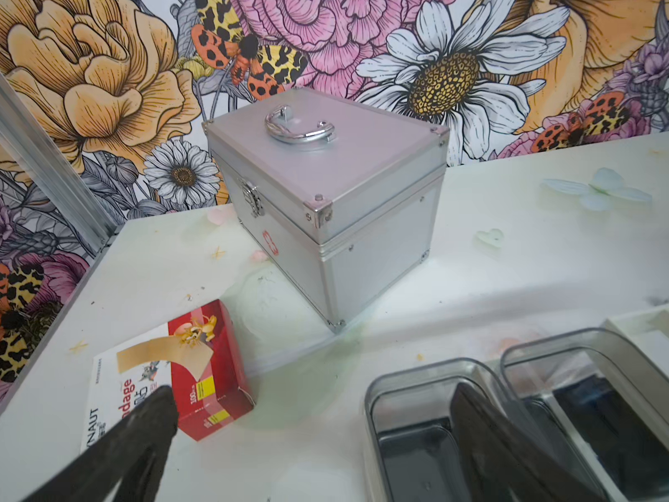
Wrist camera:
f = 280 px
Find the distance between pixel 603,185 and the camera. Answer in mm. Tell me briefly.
About 436 mm from the camera.

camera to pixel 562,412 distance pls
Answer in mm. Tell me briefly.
232 mm from the camera.

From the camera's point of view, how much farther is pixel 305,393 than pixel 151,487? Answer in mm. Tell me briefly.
Around 195 mm deeper.

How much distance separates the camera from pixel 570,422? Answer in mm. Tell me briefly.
I'd say 227 mm.

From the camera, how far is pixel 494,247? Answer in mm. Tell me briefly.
About 378 mm.

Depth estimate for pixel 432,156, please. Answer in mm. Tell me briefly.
Roughly 264 mm.

